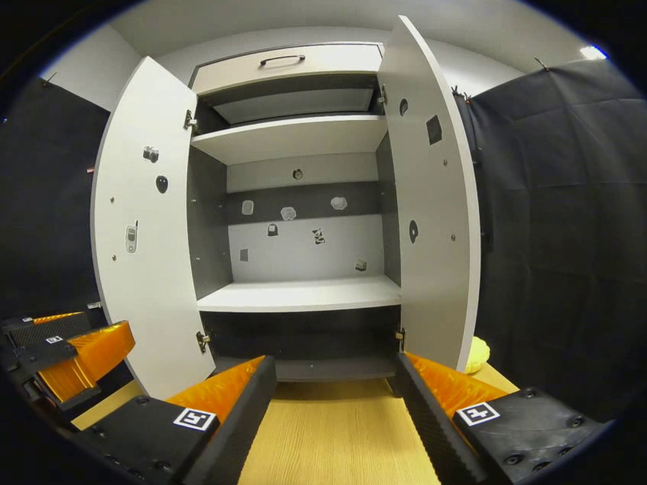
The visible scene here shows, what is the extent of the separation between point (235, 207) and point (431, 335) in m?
0.674

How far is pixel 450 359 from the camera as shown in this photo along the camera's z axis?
245mm

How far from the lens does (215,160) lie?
627 mm

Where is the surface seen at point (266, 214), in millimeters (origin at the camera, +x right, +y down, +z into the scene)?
(-176, -100, 743)

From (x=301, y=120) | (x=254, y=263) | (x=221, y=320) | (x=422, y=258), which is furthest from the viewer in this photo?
(x=254, y=263)

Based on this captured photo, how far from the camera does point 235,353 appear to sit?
0.600m

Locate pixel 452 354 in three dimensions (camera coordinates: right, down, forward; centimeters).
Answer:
(15.9, 15.6, 24.3)

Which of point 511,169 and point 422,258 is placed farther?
point 511,169

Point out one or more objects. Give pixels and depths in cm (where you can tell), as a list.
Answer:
- dark handle (282,59)
- white shoe cabinet (299,140): 57.8 cm

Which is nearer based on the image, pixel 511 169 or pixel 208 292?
pixel 208 292

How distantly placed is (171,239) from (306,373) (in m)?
0.453

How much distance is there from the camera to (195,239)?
0.526 m

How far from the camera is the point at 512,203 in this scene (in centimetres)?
83.6

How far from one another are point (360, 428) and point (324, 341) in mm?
323

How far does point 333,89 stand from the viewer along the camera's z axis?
54.9cm

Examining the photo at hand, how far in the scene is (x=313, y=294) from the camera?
0.560 metres

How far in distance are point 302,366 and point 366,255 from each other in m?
0.418

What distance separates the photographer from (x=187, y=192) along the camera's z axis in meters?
0.486
